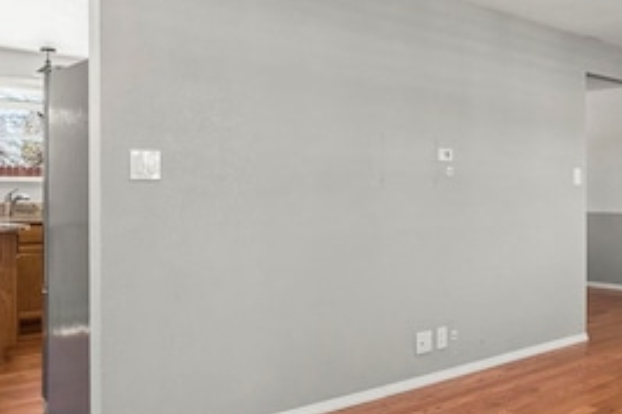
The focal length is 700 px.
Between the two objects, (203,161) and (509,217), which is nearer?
(203,161)

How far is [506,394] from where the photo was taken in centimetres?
394

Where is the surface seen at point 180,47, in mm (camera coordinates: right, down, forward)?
(-562, -731, 3350)

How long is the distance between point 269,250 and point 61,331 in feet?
3.74

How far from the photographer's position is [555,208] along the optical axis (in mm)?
4915

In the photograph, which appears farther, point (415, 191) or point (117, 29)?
point (415, 191)

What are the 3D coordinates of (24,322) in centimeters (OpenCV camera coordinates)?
(-234, 97, 664)

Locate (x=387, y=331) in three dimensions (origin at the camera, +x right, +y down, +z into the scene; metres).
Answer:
(0.46, 0.71, 4.02)

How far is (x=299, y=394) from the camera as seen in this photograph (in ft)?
12.2

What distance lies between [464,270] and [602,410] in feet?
4.01

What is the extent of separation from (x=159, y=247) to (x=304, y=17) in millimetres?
1367

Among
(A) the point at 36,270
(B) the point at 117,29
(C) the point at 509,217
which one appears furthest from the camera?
(A) the point at 36,270

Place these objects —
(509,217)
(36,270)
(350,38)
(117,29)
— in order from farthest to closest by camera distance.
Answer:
(36,270), (509,217), (350,38), (117,29)

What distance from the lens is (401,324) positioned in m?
4.08

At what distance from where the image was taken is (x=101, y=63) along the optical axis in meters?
3.19

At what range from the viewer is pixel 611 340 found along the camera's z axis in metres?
5.13

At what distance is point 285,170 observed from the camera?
11.9 ft

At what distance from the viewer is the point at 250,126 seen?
11.6 ft

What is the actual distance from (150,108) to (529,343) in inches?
119

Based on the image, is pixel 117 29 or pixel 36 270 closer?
pixel 117 29

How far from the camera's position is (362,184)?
392 centimetres

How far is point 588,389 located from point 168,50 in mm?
2944

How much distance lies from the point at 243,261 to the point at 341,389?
94cm
